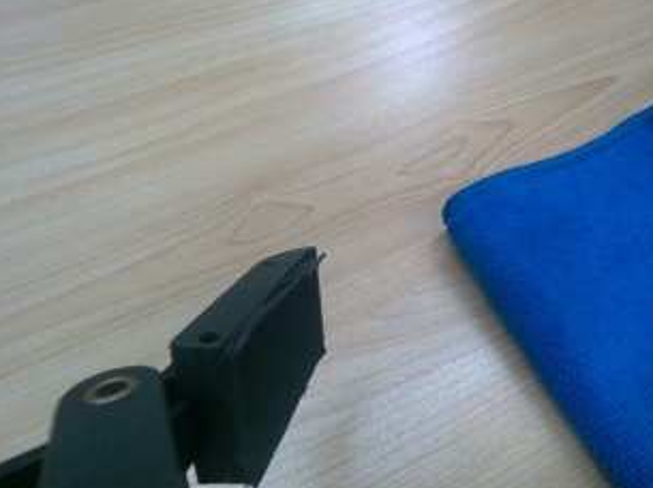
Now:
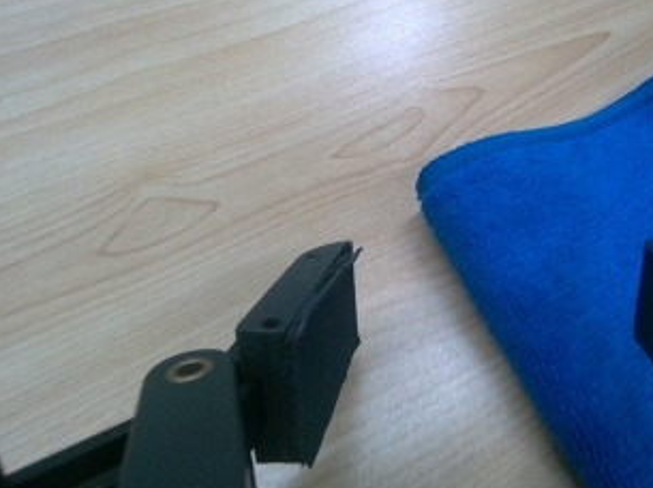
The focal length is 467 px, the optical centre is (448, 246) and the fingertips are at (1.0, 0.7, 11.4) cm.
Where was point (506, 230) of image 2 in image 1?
[513, 246]
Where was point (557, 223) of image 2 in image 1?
[552, 239]
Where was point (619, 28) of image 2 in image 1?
[624, 73]
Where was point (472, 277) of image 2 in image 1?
[488, 282]
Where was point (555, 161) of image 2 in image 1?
[551, 189]
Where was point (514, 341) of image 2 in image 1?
[522, 330]
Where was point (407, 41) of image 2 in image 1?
[453, 82]
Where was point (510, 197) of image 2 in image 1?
[516, 221]
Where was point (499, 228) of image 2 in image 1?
[508, 245]
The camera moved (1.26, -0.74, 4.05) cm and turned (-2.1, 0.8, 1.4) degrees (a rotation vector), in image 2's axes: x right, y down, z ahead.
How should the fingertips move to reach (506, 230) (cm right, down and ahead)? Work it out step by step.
Match in image 1: (513, 246)
Lens distortion: small
Corrected for the turn = (513, 246) rotated by (2.1, -0.8, -1.4) degrees = (506, 227)
Parallax in y = 227 - 230 = -3 px, too small to triangulate
Depth: about 12.5 cm
Right of the camera = (x - centre x) * depth / focal length = (506 - 448) * 12.5 / 467 = 1.6 cm
Down from the camera = (y - centre y) * depth / focal length = (230 - 246) * 12.5 / 467 = -0.4 cm
Offset = (right, down, depth) - fingertips = (1.6, -0.4, 12.5) - (1.0, 0.7, 11.4) = (0.6, -1.1, 1.1) cm
If I closed now, would that point be between the fingertips? maybe
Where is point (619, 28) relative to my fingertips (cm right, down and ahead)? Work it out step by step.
Match in image 1: (624, 73)
Lens distortion: small
Corrected for the turn = (624, 73) rotated by (2.1, -0.8, -1.4) degrees = (615, 50)
Parallax in y = 50 - 28 = 22 px
Pixels from centre = 50 - 246 = -196 px
Depth = (focal length * move down - pixels from centre * move ahead) / parallax = (467 * (-0.74) - (-196) * 4.05) / 22 = (-345.58 - (-793.8)) / 22 = 448.22 / 22 = 20.4 cm
Right of the camera: about 7.6 cm
Down from the camera: about -9.6 cm
Offset = (right, down, depth) - fingertips = (7.6, -9.6, 20.4) - (1.0, 0.7, 11.4) = (6.6, -10.3, 9.0) cm
If I closed now, would that point be between the fingertips? no
